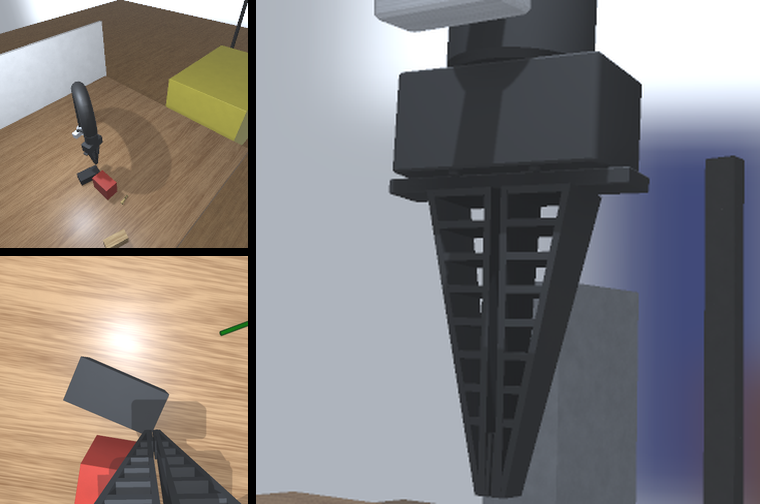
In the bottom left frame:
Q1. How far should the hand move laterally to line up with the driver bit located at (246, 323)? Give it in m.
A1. 0.116 m right

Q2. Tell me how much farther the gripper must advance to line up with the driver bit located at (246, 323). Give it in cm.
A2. approx. 8.8 cm

